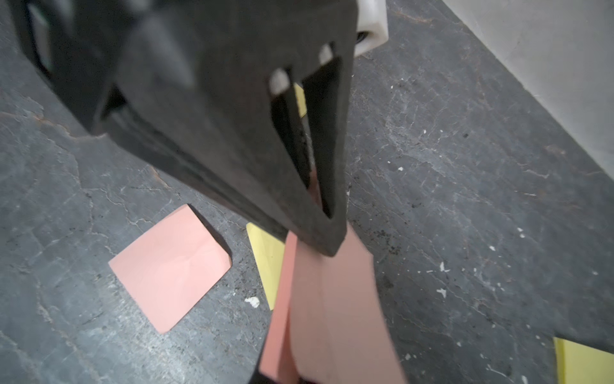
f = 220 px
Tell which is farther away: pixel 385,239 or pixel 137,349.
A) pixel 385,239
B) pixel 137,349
A
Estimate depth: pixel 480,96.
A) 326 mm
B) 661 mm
A
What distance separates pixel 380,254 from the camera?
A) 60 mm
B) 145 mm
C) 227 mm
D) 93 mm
C
